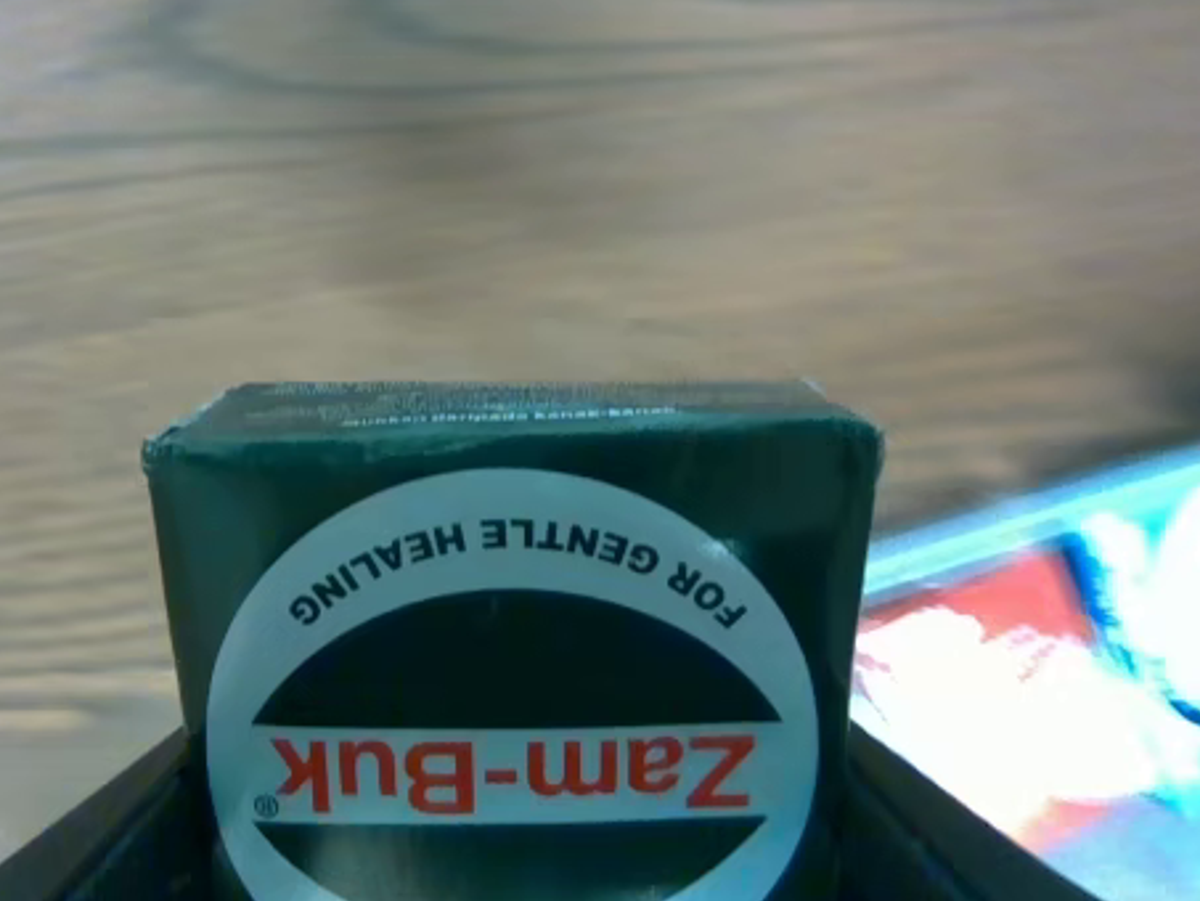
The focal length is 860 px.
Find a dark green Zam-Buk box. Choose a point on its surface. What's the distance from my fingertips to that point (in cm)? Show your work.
Where the fingertips would meet: at (488, 762), depth ≈ 9.5 cm
Dark green Zam-Buk box: at (515, 579), depth ≈ 6.9 cm
Forward = object depth - fingertip depth = 6.9 - 9.5 = -2.6 cm
Right of the fingertips ≈ 0.2 cm
Down from the fingertips ≈ -2.4 cm
Distance = sqrt(forward^2 + right^2 + down^2) = sqrt((-2.6)^2 + 0.2^2 + (-2.4)^2) = 3.5 cm
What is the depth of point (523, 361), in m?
0.324
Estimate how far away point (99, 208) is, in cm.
33.0
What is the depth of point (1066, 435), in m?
0.321
